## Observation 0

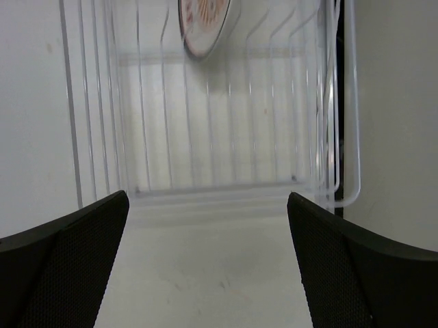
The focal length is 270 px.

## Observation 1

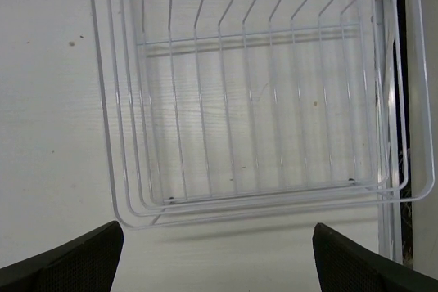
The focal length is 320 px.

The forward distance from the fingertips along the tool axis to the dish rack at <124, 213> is 16 centimetres.
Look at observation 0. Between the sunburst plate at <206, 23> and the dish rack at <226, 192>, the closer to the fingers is the sunburst plate.
